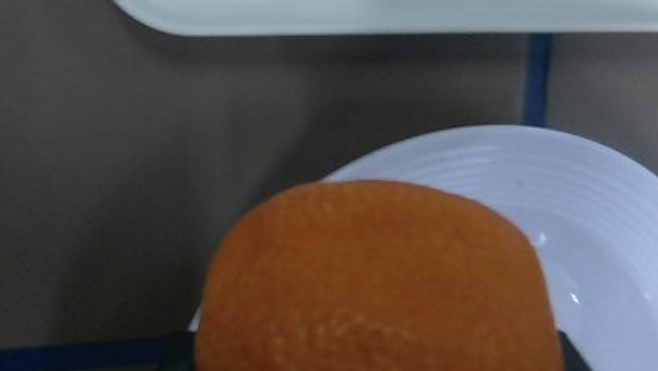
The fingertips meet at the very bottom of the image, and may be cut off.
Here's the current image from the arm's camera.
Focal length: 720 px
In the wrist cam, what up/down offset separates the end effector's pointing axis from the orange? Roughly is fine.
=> up 2 cm
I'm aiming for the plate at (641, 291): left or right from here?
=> right
